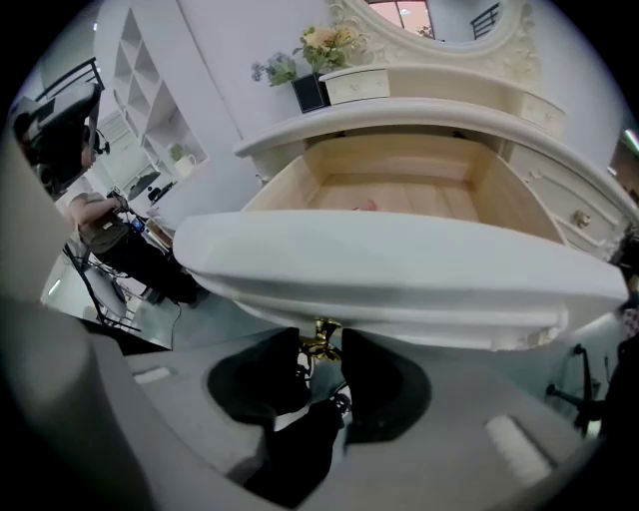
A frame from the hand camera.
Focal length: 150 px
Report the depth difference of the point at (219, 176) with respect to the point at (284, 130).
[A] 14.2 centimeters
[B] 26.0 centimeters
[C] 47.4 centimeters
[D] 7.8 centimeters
C
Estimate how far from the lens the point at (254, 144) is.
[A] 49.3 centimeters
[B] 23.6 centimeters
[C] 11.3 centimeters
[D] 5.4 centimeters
B
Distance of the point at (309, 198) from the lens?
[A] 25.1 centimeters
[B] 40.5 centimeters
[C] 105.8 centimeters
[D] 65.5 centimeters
A
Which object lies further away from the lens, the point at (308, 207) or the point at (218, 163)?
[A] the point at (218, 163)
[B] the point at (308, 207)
A
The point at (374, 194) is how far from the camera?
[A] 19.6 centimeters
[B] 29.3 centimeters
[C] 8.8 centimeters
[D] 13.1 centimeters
A
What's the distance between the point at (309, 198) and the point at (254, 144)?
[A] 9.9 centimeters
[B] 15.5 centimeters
B
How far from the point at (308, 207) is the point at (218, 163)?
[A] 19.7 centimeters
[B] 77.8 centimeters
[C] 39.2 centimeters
B
